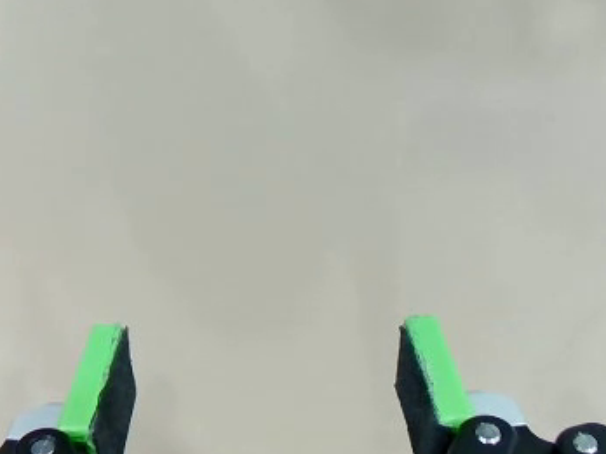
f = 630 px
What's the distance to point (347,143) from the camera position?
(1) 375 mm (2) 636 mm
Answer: (1)
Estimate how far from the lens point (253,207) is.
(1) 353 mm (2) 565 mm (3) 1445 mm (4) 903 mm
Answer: (1)
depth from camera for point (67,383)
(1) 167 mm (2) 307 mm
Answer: (2)
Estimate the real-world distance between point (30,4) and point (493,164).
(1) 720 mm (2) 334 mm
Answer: (2)
